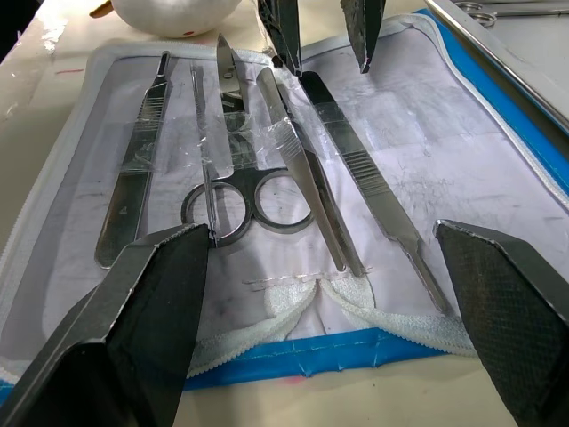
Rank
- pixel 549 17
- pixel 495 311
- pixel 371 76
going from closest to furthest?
1. pixel 495 311
2. pixel 371 76
3. pixel 549 17

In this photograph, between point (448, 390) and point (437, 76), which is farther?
point (437, 76)

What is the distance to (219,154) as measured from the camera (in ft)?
0.409

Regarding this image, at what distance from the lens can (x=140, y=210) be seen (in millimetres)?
109

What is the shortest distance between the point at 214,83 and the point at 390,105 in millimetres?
77

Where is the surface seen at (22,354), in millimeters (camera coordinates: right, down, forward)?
(-61, 34, 81)

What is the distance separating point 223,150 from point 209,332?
6.5cm

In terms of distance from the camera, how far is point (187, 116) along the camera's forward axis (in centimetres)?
13.8

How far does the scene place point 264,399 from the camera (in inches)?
3.06

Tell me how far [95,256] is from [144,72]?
0.357 feet

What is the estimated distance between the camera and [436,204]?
0.106 metres

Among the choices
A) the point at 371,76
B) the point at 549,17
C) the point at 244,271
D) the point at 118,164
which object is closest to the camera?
the point at 244,271

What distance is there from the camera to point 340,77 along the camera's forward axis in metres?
0.147

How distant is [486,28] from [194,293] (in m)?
0.198

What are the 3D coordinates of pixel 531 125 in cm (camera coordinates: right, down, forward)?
(8.9, -3.1, 12.3)

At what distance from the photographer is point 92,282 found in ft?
0.304

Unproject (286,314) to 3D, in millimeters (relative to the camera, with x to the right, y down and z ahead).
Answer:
(1, 25, 83)

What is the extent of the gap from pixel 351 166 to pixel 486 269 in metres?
0.053

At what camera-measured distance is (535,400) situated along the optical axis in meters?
0.063

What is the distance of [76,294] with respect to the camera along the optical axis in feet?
0.295

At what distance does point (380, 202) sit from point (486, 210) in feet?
0.103

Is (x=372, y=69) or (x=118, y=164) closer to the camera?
(x=118, y=164)

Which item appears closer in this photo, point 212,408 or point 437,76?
point 212,408
